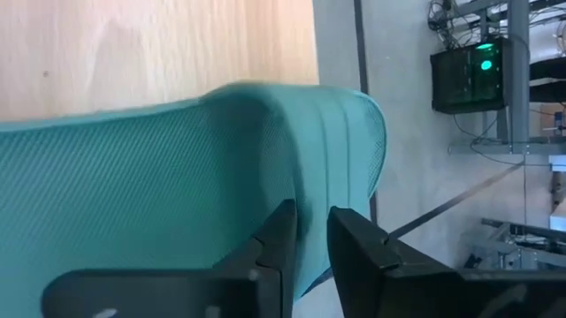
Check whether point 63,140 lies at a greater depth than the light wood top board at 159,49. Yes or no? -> no
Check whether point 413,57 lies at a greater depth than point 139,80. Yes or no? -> yes
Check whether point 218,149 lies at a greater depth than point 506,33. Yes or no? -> no
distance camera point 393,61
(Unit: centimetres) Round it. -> Close to 201 centimetres.
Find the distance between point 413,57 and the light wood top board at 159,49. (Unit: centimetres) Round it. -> The distance is about 238 centimetres.
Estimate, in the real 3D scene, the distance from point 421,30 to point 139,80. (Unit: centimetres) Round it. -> I'd say 257 centimetres.
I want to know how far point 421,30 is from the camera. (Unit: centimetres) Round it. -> Roughly 222 centimetres.
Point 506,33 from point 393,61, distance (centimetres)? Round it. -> It comes to 91 centimetres.
